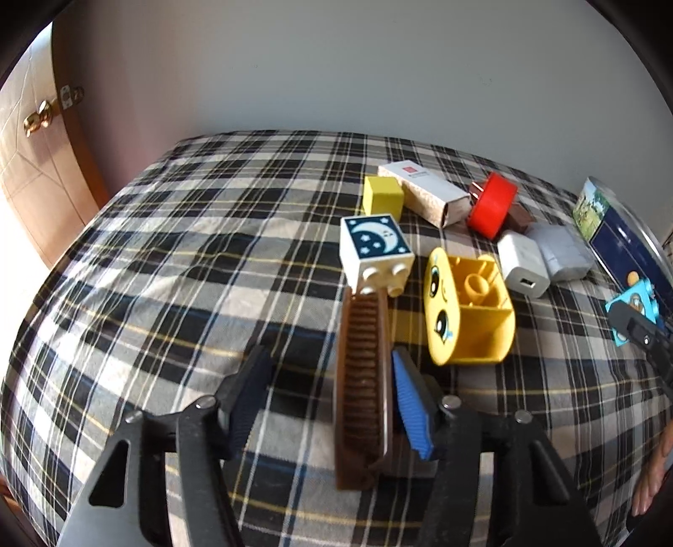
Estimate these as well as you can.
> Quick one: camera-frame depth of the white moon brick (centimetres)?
~13.1 cm
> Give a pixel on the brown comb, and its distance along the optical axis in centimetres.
x=364, y=387, 10.9 cm
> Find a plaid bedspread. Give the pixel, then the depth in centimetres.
x=168, y=274, 16.1 cm
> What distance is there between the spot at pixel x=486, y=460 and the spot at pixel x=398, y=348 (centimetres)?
~7.9 cm
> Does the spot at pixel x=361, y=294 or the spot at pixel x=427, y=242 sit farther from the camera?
the spot at pixel x=427, y=242
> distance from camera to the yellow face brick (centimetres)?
~10.0 cm
